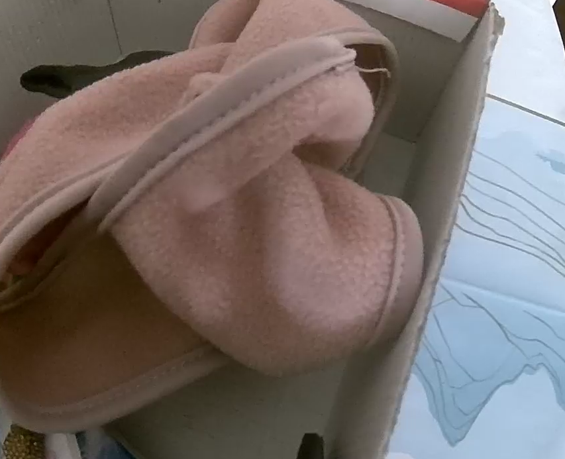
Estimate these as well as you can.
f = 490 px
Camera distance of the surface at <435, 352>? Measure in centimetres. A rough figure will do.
23 centimetres
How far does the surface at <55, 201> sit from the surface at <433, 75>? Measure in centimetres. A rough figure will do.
20 centimetres
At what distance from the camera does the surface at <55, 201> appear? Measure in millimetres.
110 millimetres
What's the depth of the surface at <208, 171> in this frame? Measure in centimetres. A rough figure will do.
11 centimetres
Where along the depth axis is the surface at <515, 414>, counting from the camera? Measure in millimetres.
219 millimetres
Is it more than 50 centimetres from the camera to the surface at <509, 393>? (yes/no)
No
